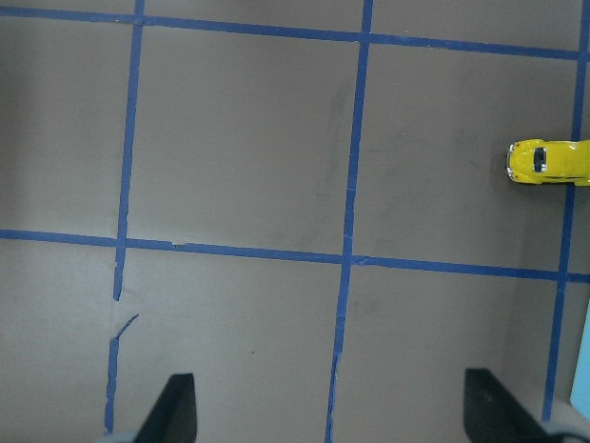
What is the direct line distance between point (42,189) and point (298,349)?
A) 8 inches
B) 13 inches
B)
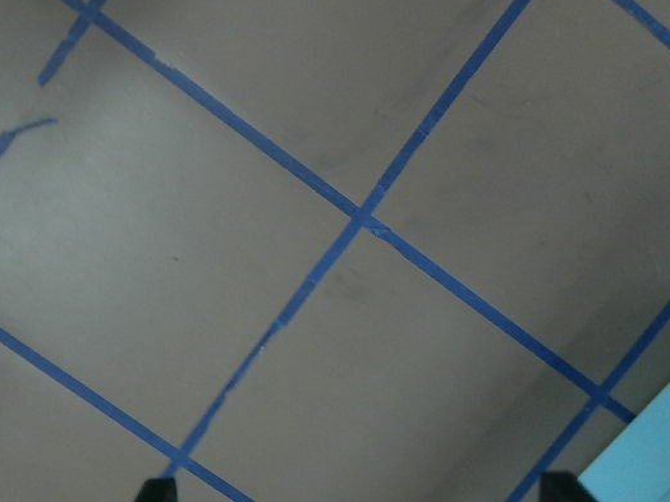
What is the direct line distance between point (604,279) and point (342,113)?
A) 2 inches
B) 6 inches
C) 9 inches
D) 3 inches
C)
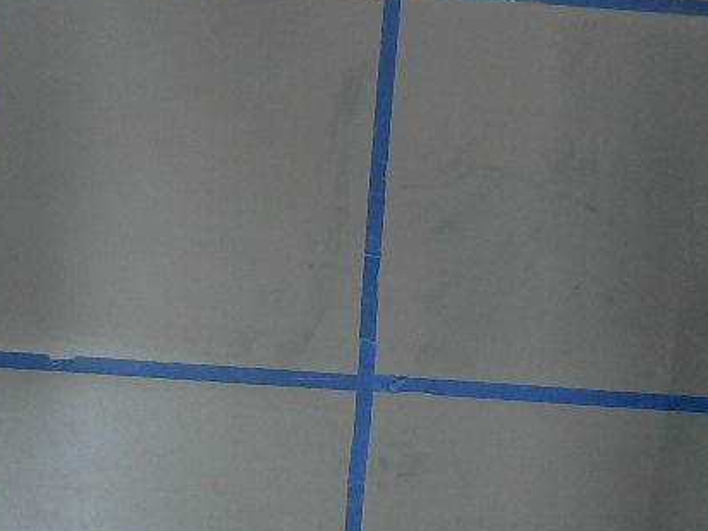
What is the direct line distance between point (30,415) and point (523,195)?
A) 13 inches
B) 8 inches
A)
